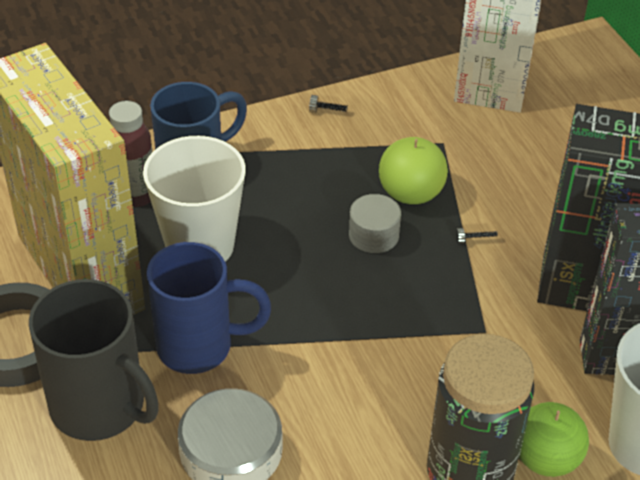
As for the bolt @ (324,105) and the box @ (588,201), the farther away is the bolt.
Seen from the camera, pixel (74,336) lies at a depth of 1077mm.
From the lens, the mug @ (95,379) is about 1002mm away.
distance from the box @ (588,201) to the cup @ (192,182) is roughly 373mm
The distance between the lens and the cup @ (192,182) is 1201mm.
